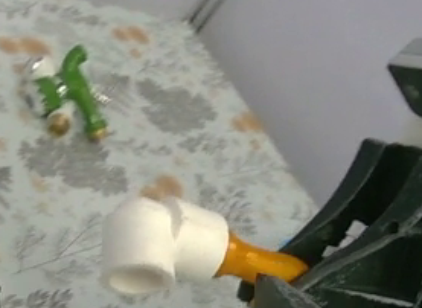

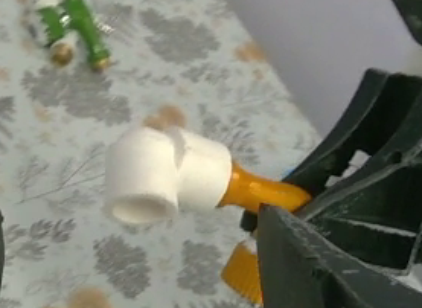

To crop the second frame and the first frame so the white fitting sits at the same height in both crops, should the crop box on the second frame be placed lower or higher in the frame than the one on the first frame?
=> higher
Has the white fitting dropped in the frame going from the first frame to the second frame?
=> no
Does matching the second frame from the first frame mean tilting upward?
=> no
